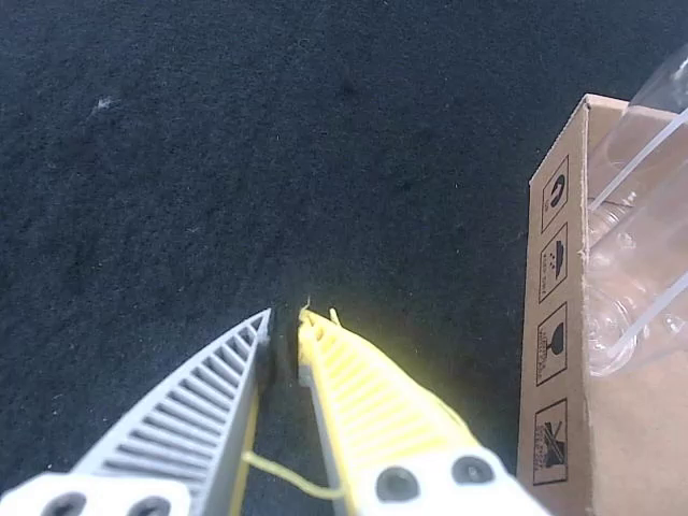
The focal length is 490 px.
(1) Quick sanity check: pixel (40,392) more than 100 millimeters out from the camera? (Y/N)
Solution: Y.
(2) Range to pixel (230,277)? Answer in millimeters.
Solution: Approximately 195 millimeters.
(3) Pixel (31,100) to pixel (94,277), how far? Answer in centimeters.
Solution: Approximately 10.7 centimeters.
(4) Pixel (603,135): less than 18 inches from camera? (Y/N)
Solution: Y.
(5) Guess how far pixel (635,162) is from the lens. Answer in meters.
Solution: Approximately 0.189 meters.
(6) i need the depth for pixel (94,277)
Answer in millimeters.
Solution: Approximately 192 millimeters.
